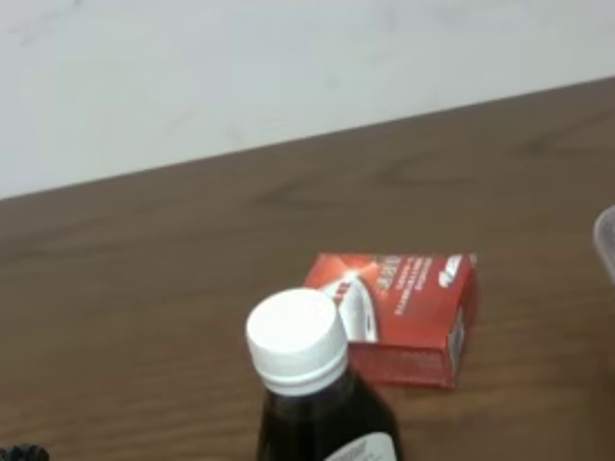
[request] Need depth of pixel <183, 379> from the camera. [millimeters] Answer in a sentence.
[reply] Pixel <183, 379> appears at a camera distance of 385 millimeters.
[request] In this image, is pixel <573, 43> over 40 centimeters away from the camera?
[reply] Yes
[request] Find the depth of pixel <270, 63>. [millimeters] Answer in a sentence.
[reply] In camera coordinates, pixel <270, 63> has a depth of 579 millimeters.
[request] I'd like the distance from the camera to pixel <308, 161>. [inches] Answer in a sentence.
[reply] The camera is separated from pixel <308, 161> by 22.7 inches.
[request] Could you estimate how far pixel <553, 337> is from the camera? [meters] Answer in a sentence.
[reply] Along the camera's viewing axis, pixel <553, 337> is 0.348 meters out.
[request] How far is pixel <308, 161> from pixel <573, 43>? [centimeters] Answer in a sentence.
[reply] Between pixel <308, 161> and pixel <573, 43>, the distance is 23.9 centimeters.
